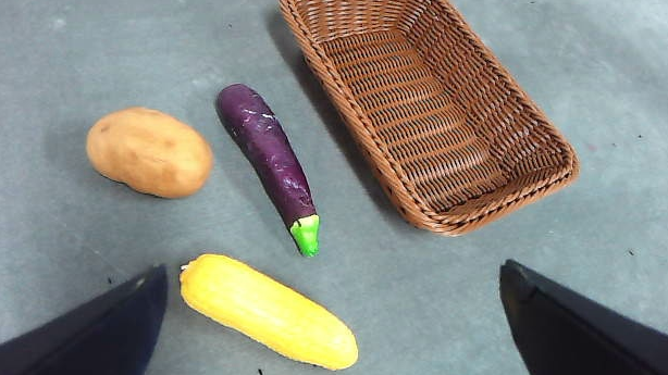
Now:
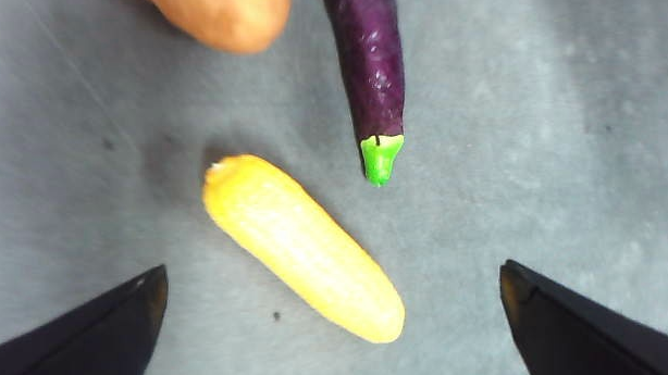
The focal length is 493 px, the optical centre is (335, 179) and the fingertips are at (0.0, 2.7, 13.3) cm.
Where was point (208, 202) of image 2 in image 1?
[183, 293]
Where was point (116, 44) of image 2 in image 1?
[104, 214]
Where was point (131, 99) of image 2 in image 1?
[120, 247]
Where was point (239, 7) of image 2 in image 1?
[174, 162]
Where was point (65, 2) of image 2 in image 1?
[67, 199]
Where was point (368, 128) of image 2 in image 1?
[290, 218]
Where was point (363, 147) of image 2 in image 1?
[293, 232]
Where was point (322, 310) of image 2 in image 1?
[290, 352]
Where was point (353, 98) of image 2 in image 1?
[276, 203]
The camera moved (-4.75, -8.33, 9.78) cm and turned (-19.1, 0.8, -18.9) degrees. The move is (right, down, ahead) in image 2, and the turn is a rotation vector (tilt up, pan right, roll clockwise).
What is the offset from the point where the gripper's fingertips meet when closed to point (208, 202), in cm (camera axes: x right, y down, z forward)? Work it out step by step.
In image 1: (183, 293)
Lens distortion: small
With the camera's turn undone = (183, 293) rotated by (19.1, -0.8, 18.9) degrees = (174, 73)
Parallax in y = 73 − 202 = -129 px
Pixels from centre = 73 − 179 = -106 px
Depth = (focal length × move down − pixels from centre × move ahead) ÷ parallax = (493 × (-8.33) − (-106) × 9.78) ÷ (-129) = (-4106.69 − (-1036.68)) ÷ (-129) = -3070.01 ÷ (-129) = 23.8 cm
Right of the camera = (x − centre x) × depth ÷ focal length = (208 − 335) × 23.8 ÷ 493 = -6.1 cm
Down from the camera = (y − centre y) × depth ÷ focal length = (202 − 179) × 23.8 ÷ 493 = 1.1 cm
From the fingertips = (right, down, depth) − fingertips = (-6.1, 1.1, 23.8) − (0.0, 2.7, 13.3) = (-6.1, -1.6, 10.5) cm
Between the fingers? no
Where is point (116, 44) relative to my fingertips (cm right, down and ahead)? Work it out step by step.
In image 1: (104, 214)
Lens distortion: small
With the camera's turn undone = (104, 214) rotated by (19.1, -0.8, 18.9) degrees = (111, -36)
Parallax in y = -36 − 44 = -80 px
Pixels from centre = -36 − 179 = -215 px
Depth = (focal length × move down − pixels from centre × move ahead) ÷ parallax = (493 × (-8.33) − (-215) × 9.78) ÷ (-80) = (-4106.69 − (-2102.7)) ÷ (-80) = -2003.99 ÷ (-80) = 25.0 cm
Right of the camera = (x − centre x) × depth ÷ focal length = (116 − 335) × 25.0 ÷ 493 = -11.1 cm
Down from the camera = (y − centre y) × depth ÷ focal length = (44 − 179) × 25.0 ÷ 493 = -6.8 cm
From the fingertips = (right, down, depth) − fingertips = (-11.1, -6.8, 25.0) − (0.0, 2.7, 13.3) = (-11.1, -9.5, 11.7) cm
Between the fingers? no
